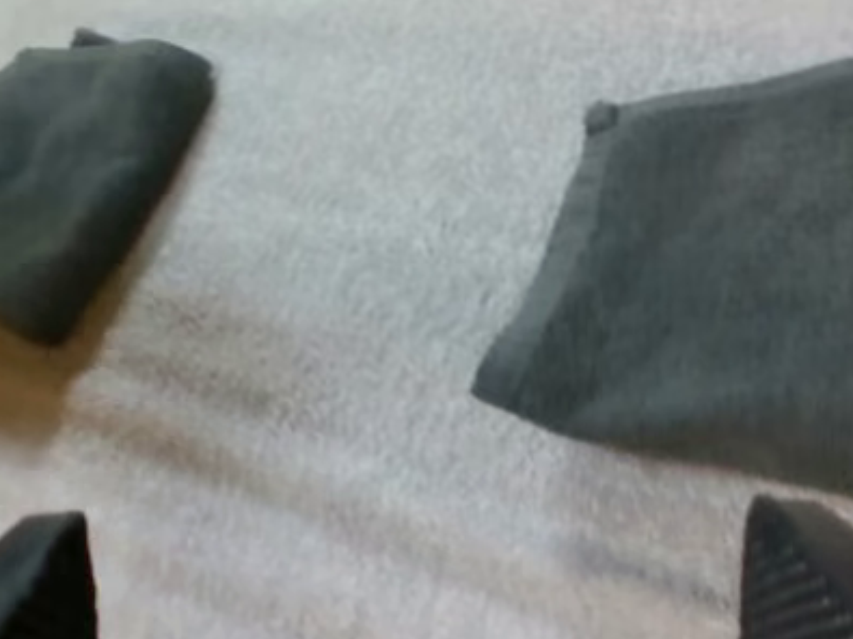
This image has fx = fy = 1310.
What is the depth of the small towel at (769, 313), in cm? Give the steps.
Physical size ≈ 13.5 cm
Endpoints: (733, 466), (829, 65)
Size in the image = √((829 − 733)² + (466 − 65)²) = 412 px
Distance = focal length × physical size / size in the image = 1310 × 13.5 / 412 = 42.9 cm
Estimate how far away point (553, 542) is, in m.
0.413
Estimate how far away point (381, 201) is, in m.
0.511
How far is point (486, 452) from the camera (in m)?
0.439
